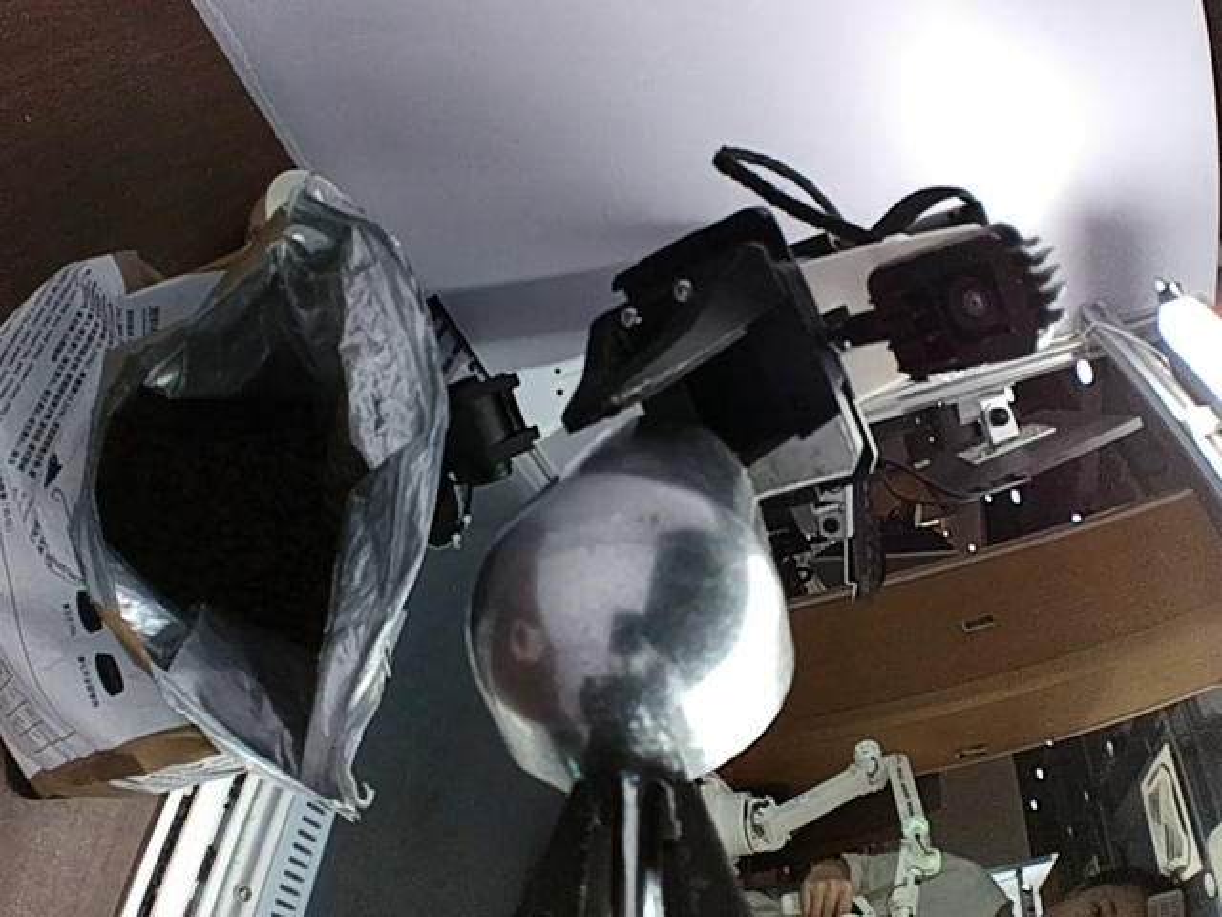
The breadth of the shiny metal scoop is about 5.2 centimetres.
